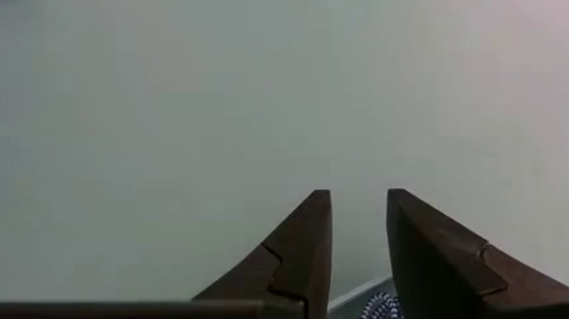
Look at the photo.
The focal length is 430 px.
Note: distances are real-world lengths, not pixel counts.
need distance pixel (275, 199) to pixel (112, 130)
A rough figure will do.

About 11 centimeters.

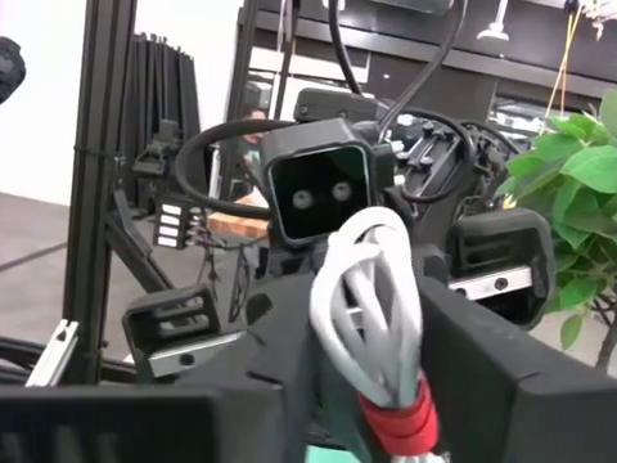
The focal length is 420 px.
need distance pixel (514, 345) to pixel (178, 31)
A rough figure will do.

About 406 centimeters.

